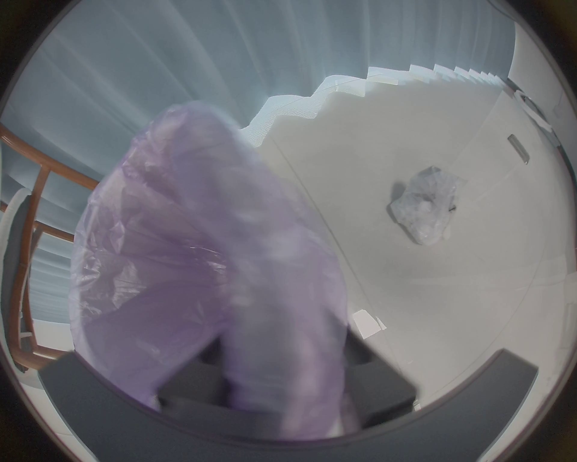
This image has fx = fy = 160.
<question>From this vantage point, how far off is the spot at (339, 193)? In cm, please.</question>
<answer>28.2 cm.</answer>
<question>From this vantage point, how far off is the spot at (375, 179)? In cm, please.</question>
<answer>27.0 cm.</answer>
<question>From this vantage point, how far off is the spot at (365, 296)? In cm, please.</question>
<answer>22.1 cm.</answer>
<question>From this vantage point, how far off is the spot at (384, 119)? In cm, please.</question>
<answer>30.4 cm.</answer>
<question>From this vantage point, how far off is the spot at (363, 222)? In cm, please.</question>
<answer>25.5 cm.</answer>
<question>From this vantage point, how far off is the spot at (251, 109)? In cm, please.</question>
<answer>35.5 cm.</answer>
<question>Report the depth value at the spot at (257, 110). In cm, please.</question>
<answer>37.2 cm.</answer>
<question>How far do you reckon the spot at (257, 110) is from the spot at (365, 296)? In cm, please.</question>
<answer>52.2 cm.</answer>
